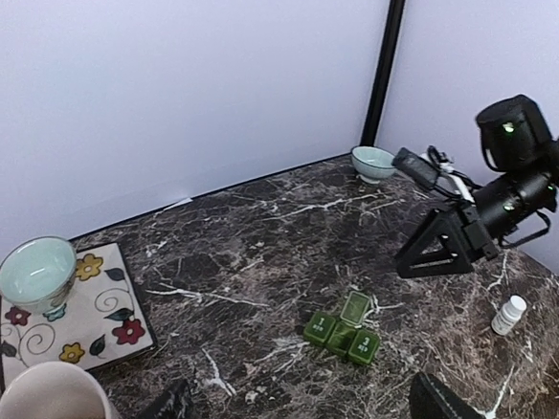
**Question:** If the cup switched sides relative to the gripper, would it end up on the camera's left?
**Answer:** no

**Question:** Counting pixel columns from the left edge, does the cup come before the middle column?
**Answer:** yes

